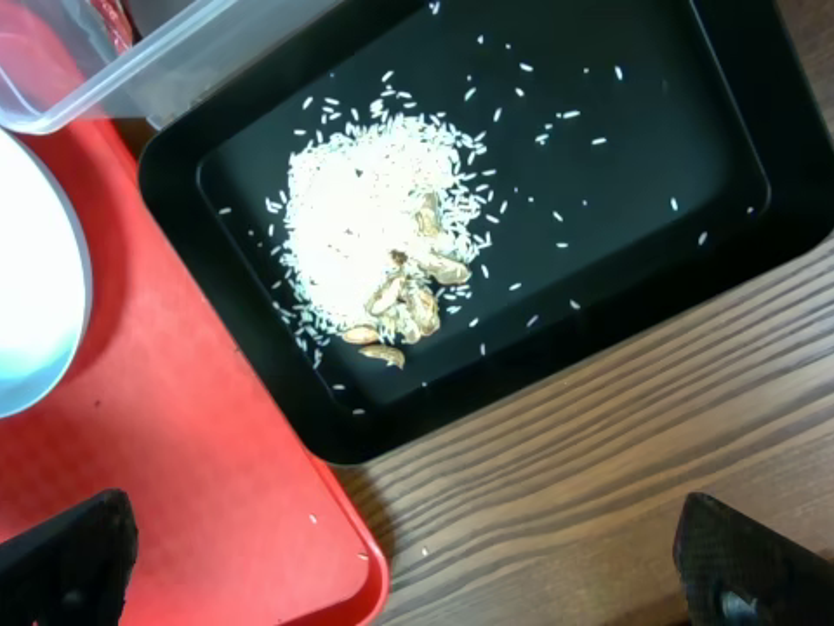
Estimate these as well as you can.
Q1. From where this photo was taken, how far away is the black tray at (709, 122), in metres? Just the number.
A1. 0.261

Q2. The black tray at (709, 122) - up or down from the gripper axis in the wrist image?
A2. up

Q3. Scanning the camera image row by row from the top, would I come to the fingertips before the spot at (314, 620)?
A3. yes

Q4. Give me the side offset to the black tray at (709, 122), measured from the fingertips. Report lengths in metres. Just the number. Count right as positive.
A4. +0.141

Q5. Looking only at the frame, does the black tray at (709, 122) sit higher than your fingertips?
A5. yes

